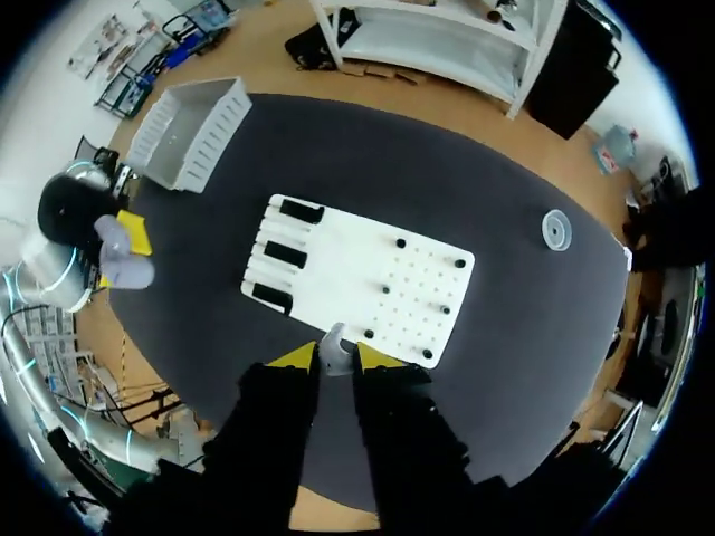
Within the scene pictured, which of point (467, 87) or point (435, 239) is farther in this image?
point (467, 87)

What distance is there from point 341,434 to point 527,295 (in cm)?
34.3

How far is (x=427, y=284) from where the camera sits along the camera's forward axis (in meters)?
0.282

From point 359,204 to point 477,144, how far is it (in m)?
0.210

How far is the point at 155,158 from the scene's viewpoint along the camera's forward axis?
17.27 inches

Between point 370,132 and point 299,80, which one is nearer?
point 370,132

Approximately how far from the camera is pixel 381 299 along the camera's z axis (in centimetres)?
29.1

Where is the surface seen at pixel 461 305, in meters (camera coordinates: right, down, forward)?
(0.152, 0.058, 0.275)

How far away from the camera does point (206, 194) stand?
374mm

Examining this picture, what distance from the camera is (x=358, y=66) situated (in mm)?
1136

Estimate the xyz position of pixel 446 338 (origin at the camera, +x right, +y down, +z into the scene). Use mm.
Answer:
(131, 100, 271)

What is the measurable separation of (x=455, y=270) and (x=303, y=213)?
8.19 inches

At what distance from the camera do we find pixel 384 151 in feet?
1.025

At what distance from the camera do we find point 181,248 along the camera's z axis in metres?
0.375

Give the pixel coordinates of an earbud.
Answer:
[333, 337]

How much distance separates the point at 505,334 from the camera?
0.258m

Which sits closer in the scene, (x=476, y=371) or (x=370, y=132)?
(x=476, y=371)

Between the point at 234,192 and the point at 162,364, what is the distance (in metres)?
0.408
